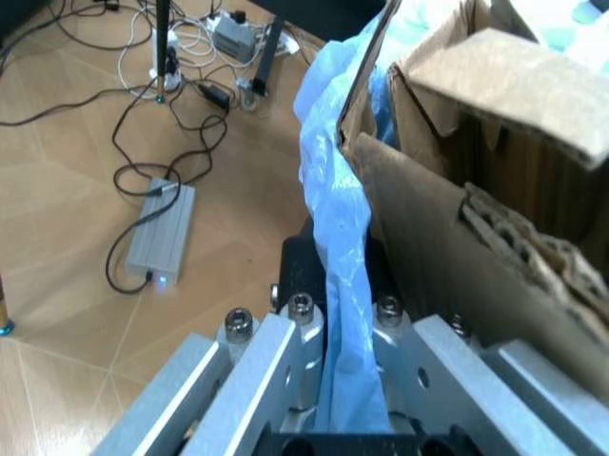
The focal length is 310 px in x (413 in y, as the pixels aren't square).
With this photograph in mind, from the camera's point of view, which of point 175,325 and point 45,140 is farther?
point 45,140

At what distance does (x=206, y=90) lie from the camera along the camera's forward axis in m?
1.269

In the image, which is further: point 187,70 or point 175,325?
point 187,70

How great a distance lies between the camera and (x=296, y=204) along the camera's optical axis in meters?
1.164

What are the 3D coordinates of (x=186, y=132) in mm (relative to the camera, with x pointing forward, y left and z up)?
(1142, 429, 276)

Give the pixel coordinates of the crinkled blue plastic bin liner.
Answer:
[338,237]

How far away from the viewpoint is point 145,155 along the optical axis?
3.375 feet

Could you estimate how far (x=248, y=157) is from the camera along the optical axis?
119.5cm

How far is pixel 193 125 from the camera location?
117.3cm

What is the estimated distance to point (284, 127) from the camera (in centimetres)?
136.0

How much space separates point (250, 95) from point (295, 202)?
1.360 feet

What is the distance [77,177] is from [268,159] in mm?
632

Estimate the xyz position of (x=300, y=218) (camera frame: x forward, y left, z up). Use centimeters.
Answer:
(113.9, 0.7, 3.7)

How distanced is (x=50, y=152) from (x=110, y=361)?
547mm

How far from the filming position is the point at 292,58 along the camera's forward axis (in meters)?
1.670

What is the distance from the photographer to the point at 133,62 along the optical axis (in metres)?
1.222

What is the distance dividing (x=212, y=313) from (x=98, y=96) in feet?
2.444

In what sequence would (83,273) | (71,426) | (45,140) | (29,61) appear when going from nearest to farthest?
(71,426) < (83,273) < (45,140) < (29,61)
